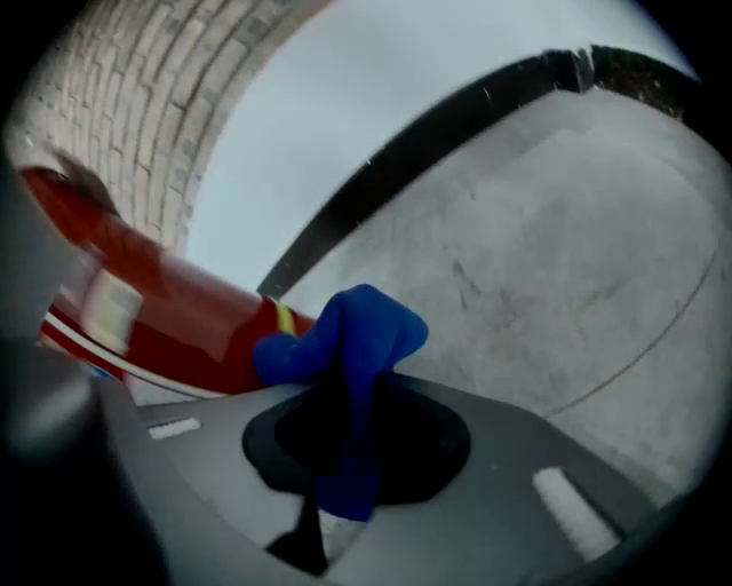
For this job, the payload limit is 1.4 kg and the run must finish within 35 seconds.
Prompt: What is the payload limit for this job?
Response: The payload limit is 1.4 kg.

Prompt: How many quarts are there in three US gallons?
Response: There are 12 quarts in three US gallons.

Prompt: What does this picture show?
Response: It shows a fisheye view from a gripper, with a bright blue object in the middle and a long, rounded red object beside it.

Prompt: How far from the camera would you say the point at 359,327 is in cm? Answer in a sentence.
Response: Measured from the camera, the point at 359,327 is 9.8 centimeters away.

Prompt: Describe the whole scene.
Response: A wide, curved camera view looks over grey gripper parts toward a pale grey floor and a wall with a dark strip along its base. A bright blue shape sits near the centre, with a rounded red object carrying a pale label to its left. Light-coloured brickwork shows in the upper left.

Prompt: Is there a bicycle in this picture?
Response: No, there isn't.

